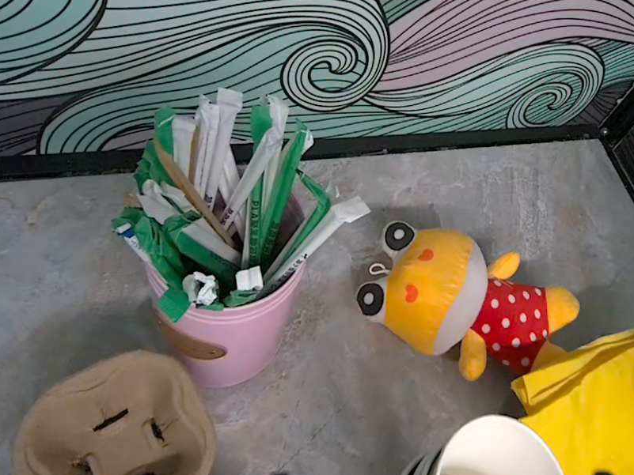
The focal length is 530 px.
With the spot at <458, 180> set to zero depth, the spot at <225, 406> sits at -16 cm.
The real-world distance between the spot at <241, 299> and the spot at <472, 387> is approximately 28 cm.
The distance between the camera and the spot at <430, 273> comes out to 48 cm.
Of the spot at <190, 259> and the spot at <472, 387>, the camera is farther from the spot at <472, 387>.
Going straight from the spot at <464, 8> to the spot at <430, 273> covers 27 cm.
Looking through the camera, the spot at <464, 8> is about 54 cm away.
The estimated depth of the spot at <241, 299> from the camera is 36 cm.
